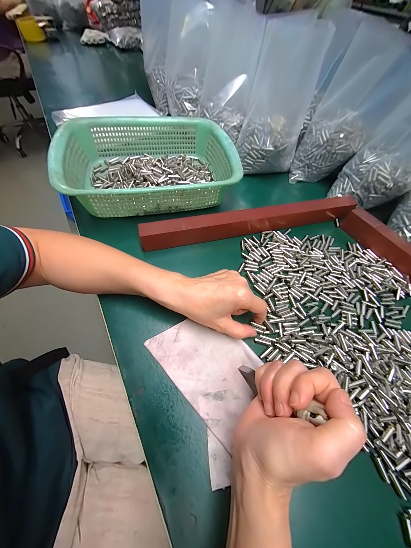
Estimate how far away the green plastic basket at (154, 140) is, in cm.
35.3
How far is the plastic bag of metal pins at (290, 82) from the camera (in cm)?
37.0
